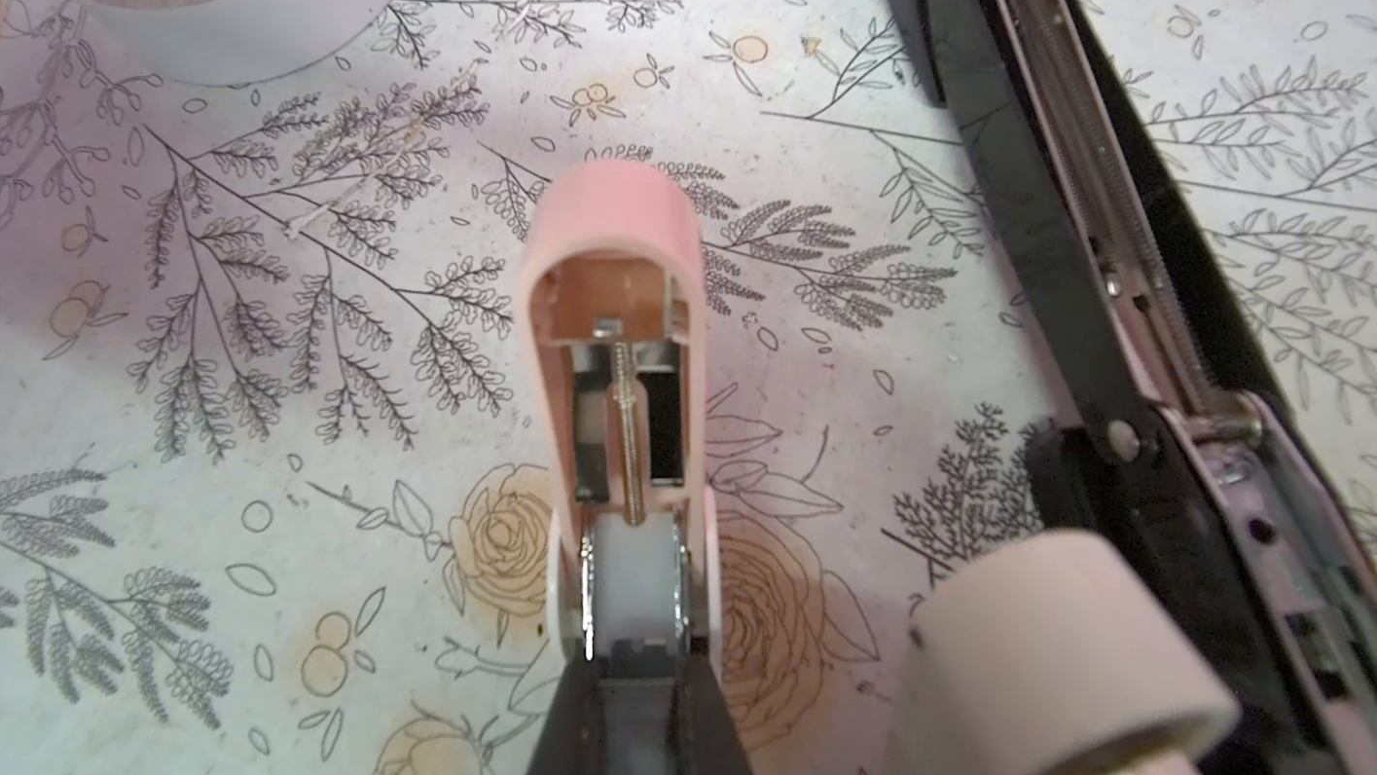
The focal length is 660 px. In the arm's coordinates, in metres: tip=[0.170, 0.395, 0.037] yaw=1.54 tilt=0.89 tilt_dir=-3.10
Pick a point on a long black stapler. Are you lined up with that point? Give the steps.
Long black stapler: pixel (1034, 211)
Where the gripper would land if lowered straight down: (634, 697)
Offset right in the picture ≈ 0.076 m
Offset up in the picture ≈ 0.076 m
Picture right, in the arm's axes = (cos(yaw), sin(yaw)) = (cos(1.54), sin(1.54)) = (0.031, 1.000)
Picture up, in the arm's axes = (-sin(yaw), cos(yaw)) = (-1.000, 0.031)
Move = offset right × picture right + offset up × picture up = 0.076 × (0.031, 1.000) + 0.076 × (-1.000, 0.031) = (-0.074, 0.078) m
New position = tip + move = (0.170, 0.395) + (-0.074, 0.078) = (0.096, 0.473) m
Distance to move = √((-0.074)² + 0.078²) = 0.108 m
Lined up (within 0.02 m)? 0.108 ≥ 0.02, so no
